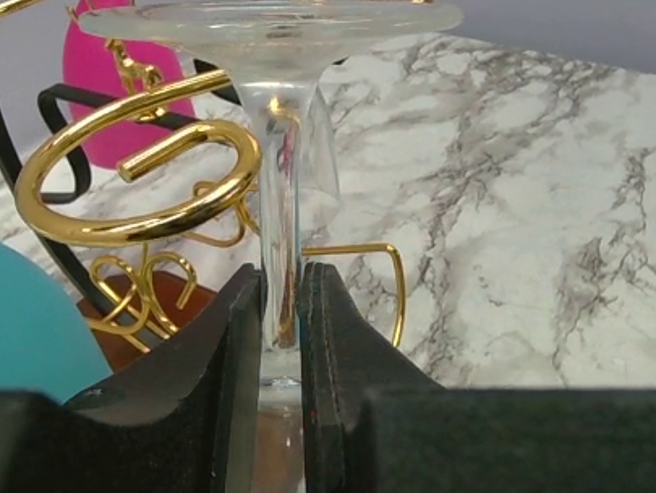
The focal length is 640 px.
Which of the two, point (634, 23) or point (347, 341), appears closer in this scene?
point (347, 341)

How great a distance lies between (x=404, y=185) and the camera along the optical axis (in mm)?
554

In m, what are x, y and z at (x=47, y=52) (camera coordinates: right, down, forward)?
(-0.288, -0.198, 0.630)

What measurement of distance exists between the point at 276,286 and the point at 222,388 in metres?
0.05

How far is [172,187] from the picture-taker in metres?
0.57

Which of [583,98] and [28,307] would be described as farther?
[583,98]

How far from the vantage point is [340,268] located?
1.582 ft

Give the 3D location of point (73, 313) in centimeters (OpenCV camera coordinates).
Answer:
(-9.8, 2.6, 24.5)

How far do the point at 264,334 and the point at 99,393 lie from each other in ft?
0.20

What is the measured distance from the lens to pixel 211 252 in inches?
19.84

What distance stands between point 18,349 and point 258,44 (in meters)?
0.15

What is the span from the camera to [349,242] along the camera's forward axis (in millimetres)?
503

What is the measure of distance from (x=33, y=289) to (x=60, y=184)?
1.196ft

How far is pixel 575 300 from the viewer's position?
44.4 centimetres

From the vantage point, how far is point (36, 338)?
21.9 centimetres

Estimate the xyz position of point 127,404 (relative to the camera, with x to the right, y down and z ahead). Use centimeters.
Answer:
(-2.2, 1.7, 7.1)

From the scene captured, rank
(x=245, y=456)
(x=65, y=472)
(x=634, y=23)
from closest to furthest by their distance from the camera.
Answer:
(x=65, y=472), (x=245, y=456), (x=634, y=23)

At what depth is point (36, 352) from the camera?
21.8 cm

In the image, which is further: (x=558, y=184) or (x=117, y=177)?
(x=117, y=177)

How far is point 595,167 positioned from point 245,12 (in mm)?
506

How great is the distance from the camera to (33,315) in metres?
0.22

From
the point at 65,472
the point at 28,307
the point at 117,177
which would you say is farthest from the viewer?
the point at 117,177

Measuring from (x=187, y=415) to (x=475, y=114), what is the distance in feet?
2.01
